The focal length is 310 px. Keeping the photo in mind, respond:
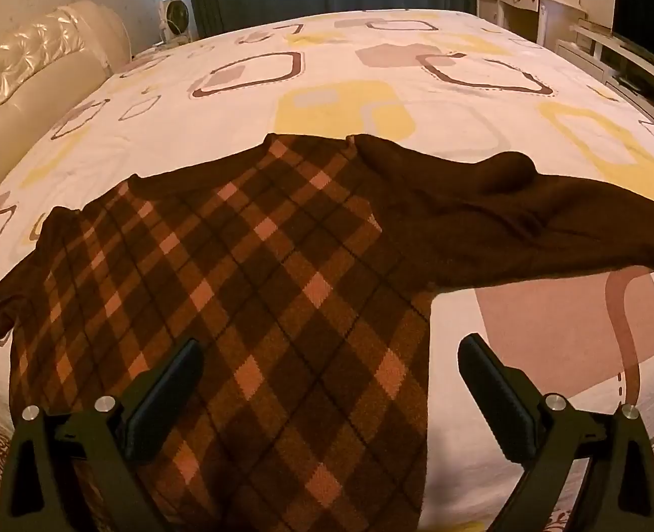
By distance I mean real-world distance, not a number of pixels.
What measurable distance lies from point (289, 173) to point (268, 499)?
0.875ft

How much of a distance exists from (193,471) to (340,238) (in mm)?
187

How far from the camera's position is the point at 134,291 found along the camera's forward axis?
222mm

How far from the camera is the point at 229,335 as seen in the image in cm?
19.0

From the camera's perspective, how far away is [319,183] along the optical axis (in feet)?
0.904

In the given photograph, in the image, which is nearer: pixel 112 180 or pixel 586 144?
pixel 586 144

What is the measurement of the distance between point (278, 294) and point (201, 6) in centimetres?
318.3

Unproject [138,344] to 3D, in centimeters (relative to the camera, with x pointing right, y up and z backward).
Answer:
(-13.7, -5.9, -19.2)

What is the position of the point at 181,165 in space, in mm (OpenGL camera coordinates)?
(-183, 124, -345)

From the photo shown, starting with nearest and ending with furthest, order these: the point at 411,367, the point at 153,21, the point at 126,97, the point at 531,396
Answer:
the point at 531,396, the point at 411,367, the point at 126,97, the point at 153,21

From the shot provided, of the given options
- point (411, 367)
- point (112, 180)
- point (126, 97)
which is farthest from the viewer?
point (126, 97)

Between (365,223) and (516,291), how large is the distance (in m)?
0.123

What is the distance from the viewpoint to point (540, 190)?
0.225 m

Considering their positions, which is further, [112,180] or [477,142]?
[112,180]

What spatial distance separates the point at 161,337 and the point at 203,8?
3.173m

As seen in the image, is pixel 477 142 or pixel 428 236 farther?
pixel 477 142

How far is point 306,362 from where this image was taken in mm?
173

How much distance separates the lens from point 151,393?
7.6 cm

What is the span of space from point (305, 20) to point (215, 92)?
89.6 centimetres

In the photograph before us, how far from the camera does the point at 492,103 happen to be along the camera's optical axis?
0.352 meters

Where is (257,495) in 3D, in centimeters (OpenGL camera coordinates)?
(-3.6, -11.9, -12.6)

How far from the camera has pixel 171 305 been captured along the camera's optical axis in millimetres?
211

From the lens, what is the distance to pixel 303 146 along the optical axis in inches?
12.17
